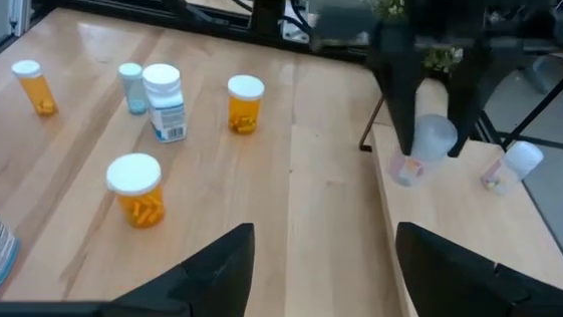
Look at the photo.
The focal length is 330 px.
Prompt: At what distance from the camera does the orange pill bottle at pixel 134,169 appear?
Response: 291 mm.

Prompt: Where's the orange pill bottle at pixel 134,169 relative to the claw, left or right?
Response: Left.

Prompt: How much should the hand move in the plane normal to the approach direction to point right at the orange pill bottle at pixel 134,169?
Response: 154 mm to the left, 39 mm down.

